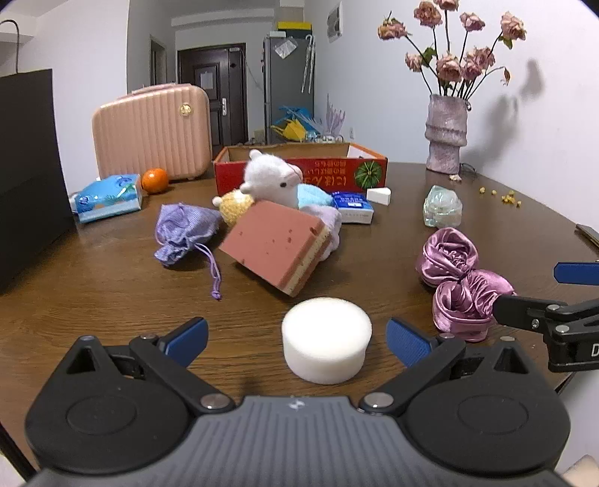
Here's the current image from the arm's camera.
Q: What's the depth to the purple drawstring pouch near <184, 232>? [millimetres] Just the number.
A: 302
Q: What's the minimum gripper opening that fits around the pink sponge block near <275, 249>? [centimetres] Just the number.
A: 7.0
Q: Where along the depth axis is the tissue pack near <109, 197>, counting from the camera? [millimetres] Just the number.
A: 426
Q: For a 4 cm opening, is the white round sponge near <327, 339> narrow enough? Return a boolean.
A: False
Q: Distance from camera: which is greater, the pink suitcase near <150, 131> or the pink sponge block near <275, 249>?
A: pink suitcase
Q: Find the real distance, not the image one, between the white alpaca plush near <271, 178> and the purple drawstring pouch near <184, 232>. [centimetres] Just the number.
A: 11.9
